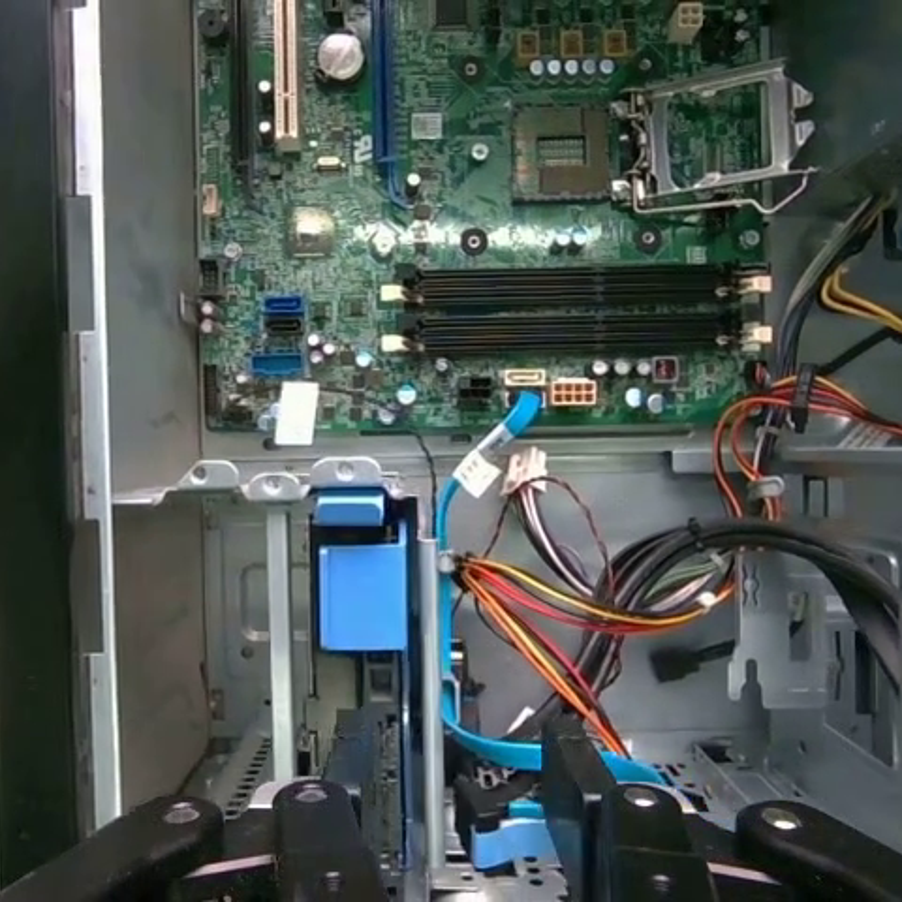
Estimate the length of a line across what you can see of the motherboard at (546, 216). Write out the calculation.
Physical size ~ 24.4 cm
Endpoints: (200, 216), (763, 216)
Size in the image = 763 - 200 = 563 px
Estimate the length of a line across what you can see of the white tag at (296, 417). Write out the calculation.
Physical size ~ 2.4 cm
Endpoints: (294, 444), (300, 382)
Size in the image = sqrt((300 - 294)**2 + (444 - 382)**2) = 62 px
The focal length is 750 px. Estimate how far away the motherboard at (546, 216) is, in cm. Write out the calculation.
Distance = focal length * physical size / size in the image = 750 * 24.4 / 563 = 32.5 cm
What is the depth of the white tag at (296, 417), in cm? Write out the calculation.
Distance = focal length * physical size / size in the image = 750 * 2.4 / 62 = 29.0 cm
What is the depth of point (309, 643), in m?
0.19
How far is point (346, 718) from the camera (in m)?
0.18
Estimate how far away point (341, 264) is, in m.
0.33
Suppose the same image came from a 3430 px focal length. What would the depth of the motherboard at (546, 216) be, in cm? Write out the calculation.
Distance = focal length * physical size / size in the image = 3430 * 24.4 / 563 = 148.7 cm
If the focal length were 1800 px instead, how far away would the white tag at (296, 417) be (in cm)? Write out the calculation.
Distance = focal length * physical size / size in the image = 1800 * 2.4 / 62 = 69.7 cm
